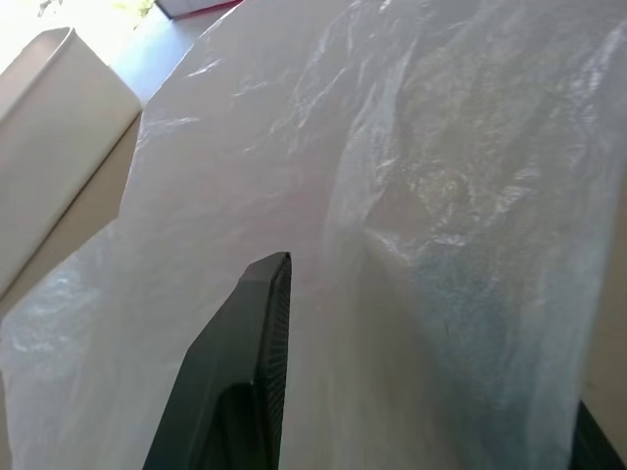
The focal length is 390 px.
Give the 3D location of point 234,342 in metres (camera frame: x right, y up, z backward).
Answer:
(-0.013, -0.017, -0.063)

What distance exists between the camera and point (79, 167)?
381 millimetres

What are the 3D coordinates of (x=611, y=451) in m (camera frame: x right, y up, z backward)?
(0.046, -0.033, -0.059)

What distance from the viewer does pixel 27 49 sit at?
40.3 cm

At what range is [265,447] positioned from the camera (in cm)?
6.1

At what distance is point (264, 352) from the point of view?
0.061 m

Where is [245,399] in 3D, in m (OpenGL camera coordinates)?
(-0.010, -0.024, -0.057)

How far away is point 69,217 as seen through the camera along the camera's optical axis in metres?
0.379

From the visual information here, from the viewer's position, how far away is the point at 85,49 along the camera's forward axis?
1.177 feet

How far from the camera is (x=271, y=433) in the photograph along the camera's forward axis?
0.202ft

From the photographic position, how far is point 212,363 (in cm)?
6.0

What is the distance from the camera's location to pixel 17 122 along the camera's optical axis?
32.9 centimetres
